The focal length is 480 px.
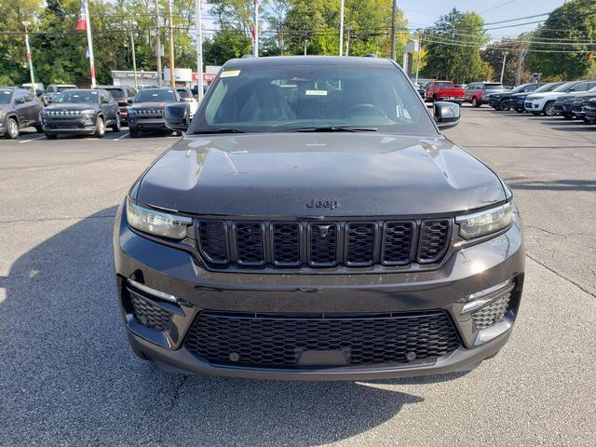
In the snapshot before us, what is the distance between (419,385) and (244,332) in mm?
1224

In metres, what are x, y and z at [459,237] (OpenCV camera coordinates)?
(0.72, 0.06, 2.14)

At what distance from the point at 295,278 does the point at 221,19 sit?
80.6 meters

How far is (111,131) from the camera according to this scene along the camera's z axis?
1973 cm

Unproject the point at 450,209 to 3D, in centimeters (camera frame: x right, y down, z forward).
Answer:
(67, -6, 210)

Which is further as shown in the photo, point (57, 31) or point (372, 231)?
point (57, 31)

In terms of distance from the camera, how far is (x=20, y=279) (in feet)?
13.9

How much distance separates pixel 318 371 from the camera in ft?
6.86

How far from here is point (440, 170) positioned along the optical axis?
2.36 metres

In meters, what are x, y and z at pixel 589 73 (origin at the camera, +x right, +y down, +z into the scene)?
(36.97, -19.11, 60.66)

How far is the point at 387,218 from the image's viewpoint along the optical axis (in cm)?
205

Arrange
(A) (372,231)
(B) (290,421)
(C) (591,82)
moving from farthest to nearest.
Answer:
1. (C) (591,82)
2. (B) (290,421)
3. (A) (372,231)

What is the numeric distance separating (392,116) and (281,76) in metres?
0.95

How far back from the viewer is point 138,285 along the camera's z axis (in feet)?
7.27

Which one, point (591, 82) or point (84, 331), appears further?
point (591, 82)

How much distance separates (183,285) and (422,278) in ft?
3.38

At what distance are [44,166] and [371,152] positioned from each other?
992cm

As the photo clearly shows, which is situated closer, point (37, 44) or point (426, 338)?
point (426, 338)

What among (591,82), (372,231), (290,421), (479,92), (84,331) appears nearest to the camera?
(372,231)

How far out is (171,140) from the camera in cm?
1650

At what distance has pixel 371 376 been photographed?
2.11m

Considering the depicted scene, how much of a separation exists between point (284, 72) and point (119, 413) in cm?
272

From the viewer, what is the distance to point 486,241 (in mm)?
2227
